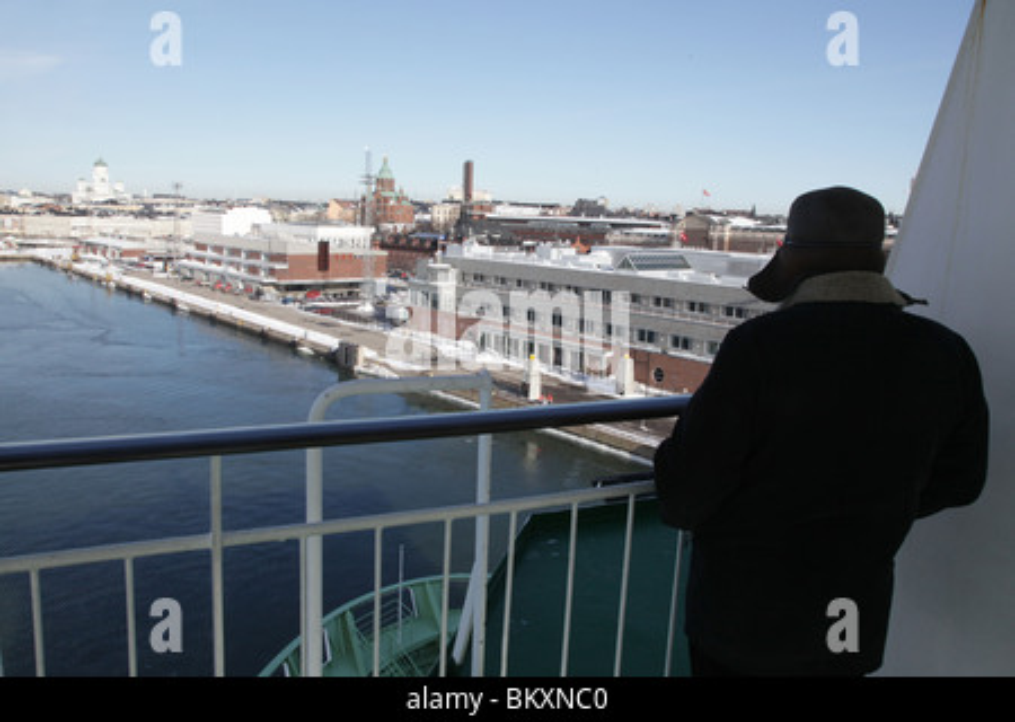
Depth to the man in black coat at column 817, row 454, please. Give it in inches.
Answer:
84 inches
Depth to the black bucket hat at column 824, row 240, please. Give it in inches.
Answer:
85 inches
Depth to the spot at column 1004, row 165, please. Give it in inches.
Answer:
91 inches
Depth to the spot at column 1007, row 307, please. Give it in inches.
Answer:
91 inches
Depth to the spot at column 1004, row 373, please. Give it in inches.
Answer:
91 inches
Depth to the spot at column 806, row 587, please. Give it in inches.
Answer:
85 inches
